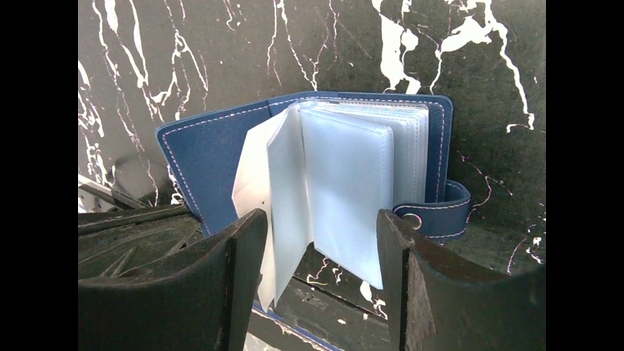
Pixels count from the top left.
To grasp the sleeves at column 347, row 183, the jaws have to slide right.
